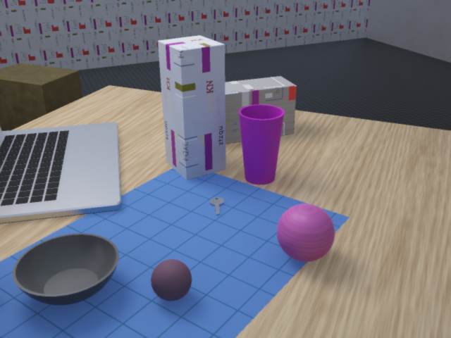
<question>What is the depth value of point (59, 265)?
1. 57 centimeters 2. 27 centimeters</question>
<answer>1</answer>
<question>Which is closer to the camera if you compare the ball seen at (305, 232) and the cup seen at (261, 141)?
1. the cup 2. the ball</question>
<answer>2</answer>
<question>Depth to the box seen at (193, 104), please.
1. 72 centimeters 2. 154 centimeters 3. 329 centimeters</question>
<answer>1</answer>
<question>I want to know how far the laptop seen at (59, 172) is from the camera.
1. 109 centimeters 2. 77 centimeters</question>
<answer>2</answer>
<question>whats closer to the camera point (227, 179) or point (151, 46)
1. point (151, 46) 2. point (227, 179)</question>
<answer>2</answer>
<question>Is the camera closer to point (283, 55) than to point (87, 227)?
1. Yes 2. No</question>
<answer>2</answer>
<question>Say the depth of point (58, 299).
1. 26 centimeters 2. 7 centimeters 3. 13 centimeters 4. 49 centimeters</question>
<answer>4</answer>
